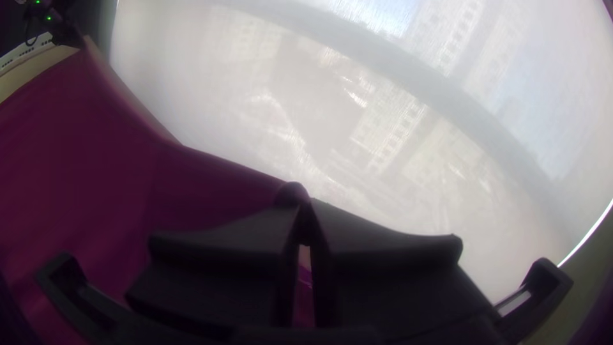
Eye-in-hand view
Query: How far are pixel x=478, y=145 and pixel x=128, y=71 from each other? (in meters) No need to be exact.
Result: 1.08
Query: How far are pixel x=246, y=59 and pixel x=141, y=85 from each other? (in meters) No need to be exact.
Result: 0.51
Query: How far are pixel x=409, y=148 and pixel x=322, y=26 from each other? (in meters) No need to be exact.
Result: 0.24
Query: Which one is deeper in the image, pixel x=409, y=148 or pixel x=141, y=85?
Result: pixel x=141, y=85
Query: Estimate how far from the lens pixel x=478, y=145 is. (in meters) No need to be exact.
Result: 0.27
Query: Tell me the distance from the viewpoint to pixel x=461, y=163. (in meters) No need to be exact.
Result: 0.29
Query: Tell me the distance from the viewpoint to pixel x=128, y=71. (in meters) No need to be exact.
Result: 0.62
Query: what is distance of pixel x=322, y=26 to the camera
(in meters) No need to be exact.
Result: 0.32
